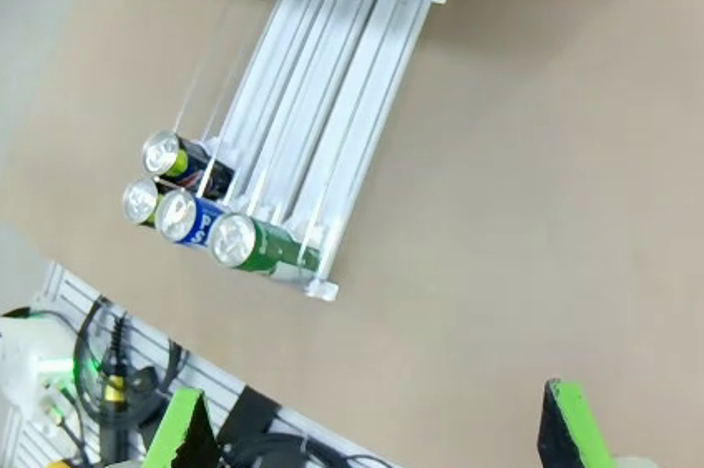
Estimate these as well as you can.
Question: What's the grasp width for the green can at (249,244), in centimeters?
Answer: 4.5 centimeters

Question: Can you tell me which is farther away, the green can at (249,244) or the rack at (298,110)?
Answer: the rack

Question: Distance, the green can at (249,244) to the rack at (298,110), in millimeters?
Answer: 232 millimeters

